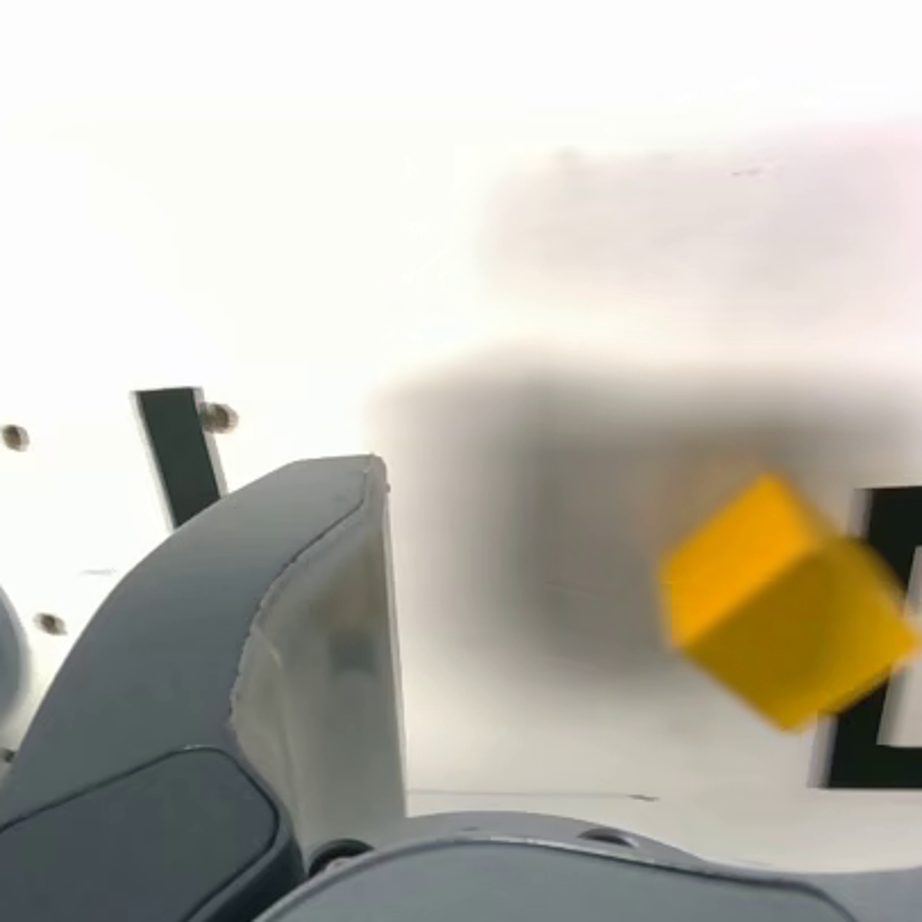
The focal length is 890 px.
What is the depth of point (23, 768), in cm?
7.6
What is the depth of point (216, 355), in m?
0.236
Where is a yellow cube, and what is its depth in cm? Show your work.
Position in the image: (777, 602)
Opposite edges: (702, 527), (865, 691)
Size in the image = √((865 - 702)² + (691 - 527)²) = 231 px
Physical size ≈ 5.6 cm
Distance = focal length · physical size / size in the image = 890 · 5.6 / 231 = 21.6 cm
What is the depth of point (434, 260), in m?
0.215
